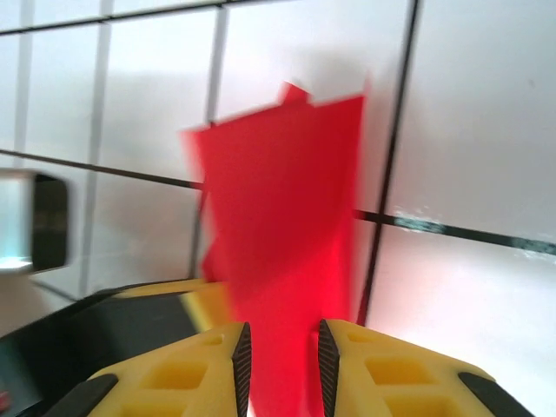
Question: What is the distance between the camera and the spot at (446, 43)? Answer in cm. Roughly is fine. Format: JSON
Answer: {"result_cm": 13}

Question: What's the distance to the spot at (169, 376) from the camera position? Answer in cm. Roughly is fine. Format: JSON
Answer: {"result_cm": 7}

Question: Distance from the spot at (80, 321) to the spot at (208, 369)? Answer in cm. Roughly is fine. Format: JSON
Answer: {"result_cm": 9}

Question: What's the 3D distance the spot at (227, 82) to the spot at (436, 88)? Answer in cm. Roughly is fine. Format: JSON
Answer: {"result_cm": 10}

